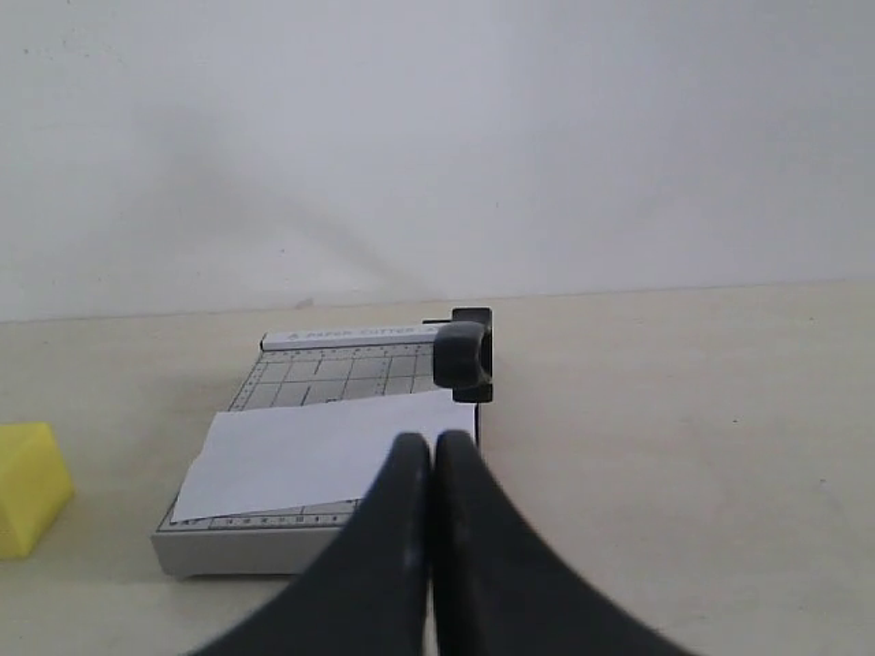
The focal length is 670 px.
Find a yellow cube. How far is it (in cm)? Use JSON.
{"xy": [34, 477], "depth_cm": 44.0}
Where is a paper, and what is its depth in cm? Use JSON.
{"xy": [271, 458], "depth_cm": 42.9}
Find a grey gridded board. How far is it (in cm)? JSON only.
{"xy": [305, 368], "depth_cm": 53.1}
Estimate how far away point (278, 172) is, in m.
0.66
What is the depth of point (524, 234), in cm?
66.3
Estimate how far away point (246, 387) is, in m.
0.51
